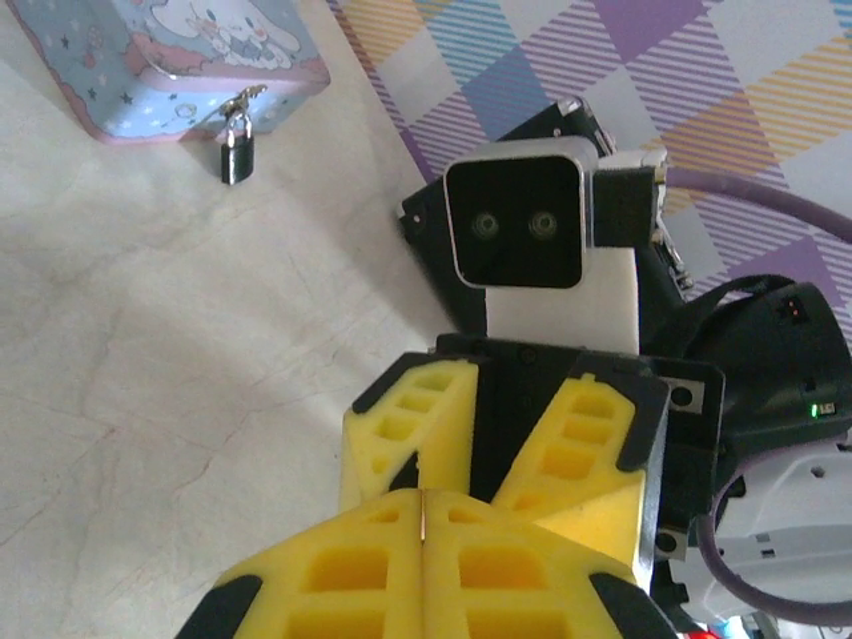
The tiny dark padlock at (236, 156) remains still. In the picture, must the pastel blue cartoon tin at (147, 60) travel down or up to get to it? down
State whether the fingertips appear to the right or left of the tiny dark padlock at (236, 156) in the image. right
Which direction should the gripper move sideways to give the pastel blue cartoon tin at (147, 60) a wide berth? right
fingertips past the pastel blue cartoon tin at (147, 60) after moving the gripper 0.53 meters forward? yes
